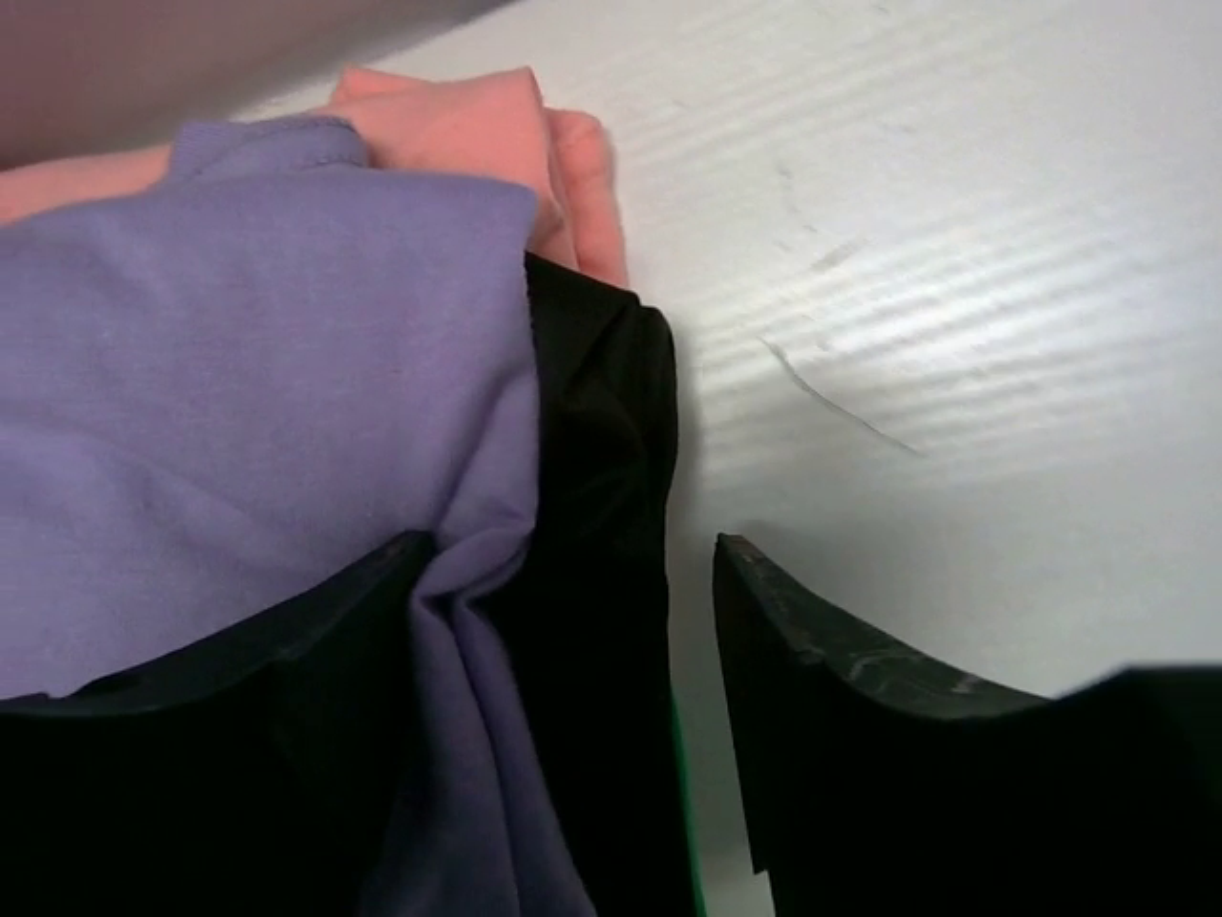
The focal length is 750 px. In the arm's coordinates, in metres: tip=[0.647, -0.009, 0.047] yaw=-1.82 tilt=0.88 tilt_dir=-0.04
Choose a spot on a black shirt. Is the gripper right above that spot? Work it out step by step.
Black shirt: pixel (602, 497)
Going straight down, the gripper lands at: (569, 550)
Gap right in the picture ≈ 0.009 m
Gap up in the picture ≈ 0.012 m
Picture right, in the arm's axes = (cos(yaw), sin(yaw)) = (cos(-1.82), sin(-1.82)) = (-0.247, -0.969)
Picture up, in the arm's axes = (-sin(yaw), cos(yaw)) = (0.969, -0.247)
Move = gap right × picture right + gap up × picture up = 0.009 × (-0.247, -0.969) + 0.012 × (0.969, -0.247) = (0.009, -0.012) m
New position = tip + move = (0.647, -0.009) + (0.009, -0.012) = (0.656, -0.021) m
Length of the move = √(0.009² + (-0.012)²) = 0.015 m
Lined up (within 0.02 m)? 0.015 < 0.02, so yes
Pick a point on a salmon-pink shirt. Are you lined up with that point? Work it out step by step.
Salmon-pink shirt: pixel (480, 125)
Going straight down, the gripper lands at: (569, 550)
Gap right in the picture ≈ -0.019 m
Gap up in the picture ≈ 0.085 m
Picture right, in the arm's axes = (cos(yaw), sin(yaw)) = (cos(-1.82), sin(-1.82)) = (-0.247, -0.969)
Picture up, in the arm's axes = (-sin(yaw), cos(yaw)) = (0.969, -0.247)
Move = gap right × picture right + gap up × picture up = -0.019 × (-0.247, -0.969) + 0.085 × (0.969, -0.247) = (0.087, -0.003) m
New position = tip + move = (0.647, -0.009) + (0.087, -0.003) = (0.734, -0.012) m
Length of the move = √(0.087² + (-0.003)²) = 0.087 m
Lined up (within 0.02 m)? 0.087 ≥ 0.02, so no
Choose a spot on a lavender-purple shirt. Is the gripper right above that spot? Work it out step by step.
Lavender-purple shirt: pixel (251, 365)
Going straight down, the gripper lands at: (569, 550)
Gap right in the picture ≈ -0.053 m
Gap up in the picture ≈ 0.035 m
Picture right, in the arm's axes = (cos(yaw), sin(yaw)) = (cos(-1.82), sin(-1.82)) = (-0.247, -0.969)
Picture up, in the arm's axes = (-sin(yaw), cos(yaw)) = (0.969, -0.247)
Move = gap right × picture right + gap up × picture up = -0.053 × (-0.247, -0.969) + 0.035 × (0.969, -0.247) = (0.047, 0.043) m
New position = tip + move = (0.647, -0.009) + (0.047, 0.043) = (0.694, 0.034) m
Length of the move = √(0.047² + 0.043²) = 0.064 m
Lined up (within 0.02 m)? 0.064 ≥ 0.02, so no
